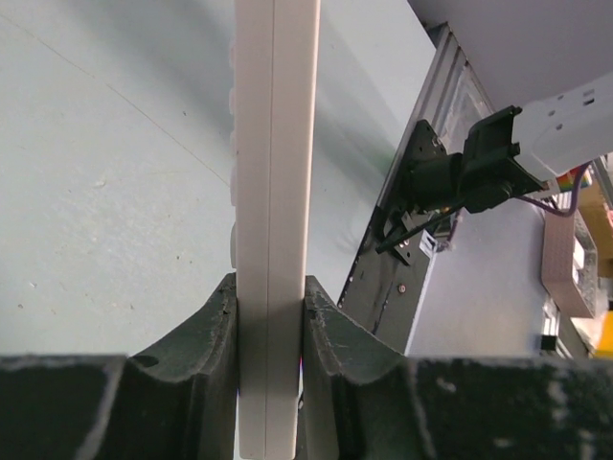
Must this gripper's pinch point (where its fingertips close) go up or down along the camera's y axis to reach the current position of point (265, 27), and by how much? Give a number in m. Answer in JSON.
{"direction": "up", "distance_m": 0.064}

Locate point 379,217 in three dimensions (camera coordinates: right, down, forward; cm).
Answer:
(8.4, -1.5, 48.5)

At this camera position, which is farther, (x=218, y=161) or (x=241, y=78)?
(x=218, y=161)

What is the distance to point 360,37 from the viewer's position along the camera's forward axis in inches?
19.83

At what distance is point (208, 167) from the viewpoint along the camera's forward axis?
1.093 ft

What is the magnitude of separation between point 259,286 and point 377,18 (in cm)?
52.3

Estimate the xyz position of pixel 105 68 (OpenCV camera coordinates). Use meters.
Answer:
(-0.143, -0.115, 0.283)

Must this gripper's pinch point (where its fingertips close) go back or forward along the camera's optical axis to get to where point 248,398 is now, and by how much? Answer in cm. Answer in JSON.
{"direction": "back", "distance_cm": 2.9}

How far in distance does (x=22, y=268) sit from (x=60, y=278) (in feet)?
0.072

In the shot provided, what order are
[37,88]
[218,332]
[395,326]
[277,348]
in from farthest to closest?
[395,326], [37,88], [277,348], [218,332]

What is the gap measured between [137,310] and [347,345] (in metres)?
0.236

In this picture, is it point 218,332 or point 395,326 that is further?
point 395,326

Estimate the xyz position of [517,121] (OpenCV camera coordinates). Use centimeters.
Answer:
(20.4, -10.5, 41.2)

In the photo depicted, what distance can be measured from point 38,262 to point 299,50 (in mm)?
228

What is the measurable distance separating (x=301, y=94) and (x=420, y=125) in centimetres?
50.2

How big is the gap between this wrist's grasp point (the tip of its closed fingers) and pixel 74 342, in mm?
175

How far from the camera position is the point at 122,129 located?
286 millimetres

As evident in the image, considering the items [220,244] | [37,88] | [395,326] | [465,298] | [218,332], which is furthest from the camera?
[465,298]

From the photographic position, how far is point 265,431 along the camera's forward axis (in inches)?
4.83

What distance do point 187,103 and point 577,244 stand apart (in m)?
0.860

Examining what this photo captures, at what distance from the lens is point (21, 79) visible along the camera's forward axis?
24.5cm

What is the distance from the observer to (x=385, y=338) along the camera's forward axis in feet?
1.511

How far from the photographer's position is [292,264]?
0.360 ft

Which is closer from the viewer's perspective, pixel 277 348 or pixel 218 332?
pixel 218 332

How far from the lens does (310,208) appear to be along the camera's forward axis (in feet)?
1.360

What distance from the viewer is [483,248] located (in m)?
0.663

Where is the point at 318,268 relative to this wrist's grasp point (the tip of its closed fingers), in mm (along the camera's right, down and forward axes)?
(23, 19, 260)
